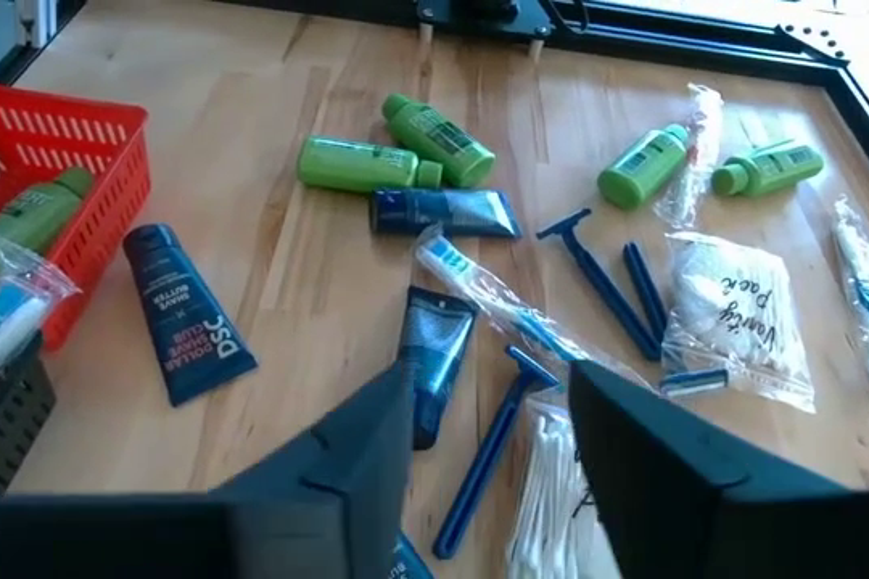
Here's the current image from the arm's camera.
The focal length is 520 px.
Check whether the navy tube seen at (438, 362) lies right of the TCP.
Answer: No
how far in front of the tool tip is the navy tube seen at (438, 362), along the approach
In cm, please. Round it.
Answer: 15
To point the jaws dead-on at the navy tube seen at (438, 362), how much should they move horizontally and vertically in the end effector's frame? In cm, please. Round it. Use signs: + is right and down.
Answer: [-2, 8]
